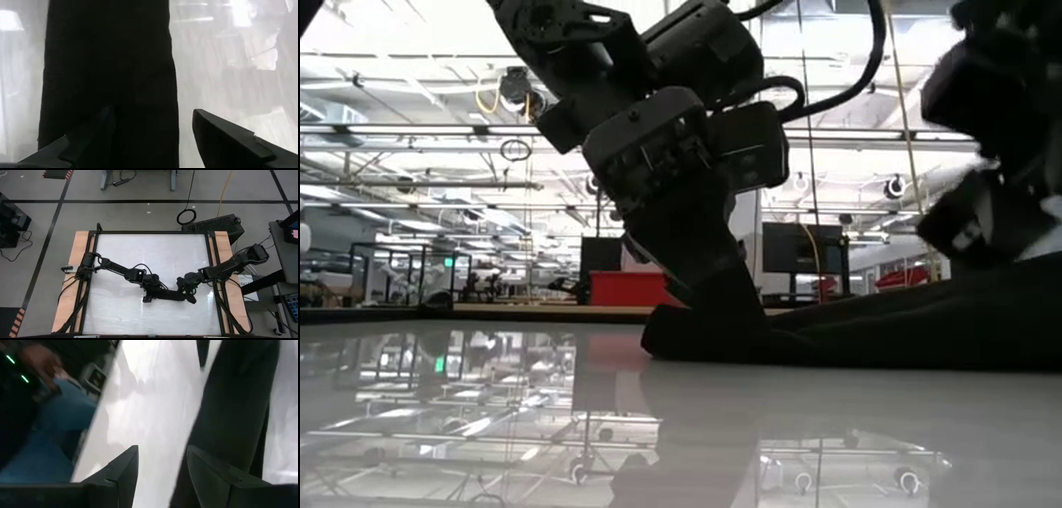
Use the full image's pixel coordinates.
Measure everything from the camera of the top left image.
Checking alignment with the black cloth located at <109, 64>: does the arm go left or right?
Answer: left
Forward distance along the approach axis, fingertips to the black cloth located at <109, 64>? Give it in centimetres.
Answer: approx. 1.1 centimetres
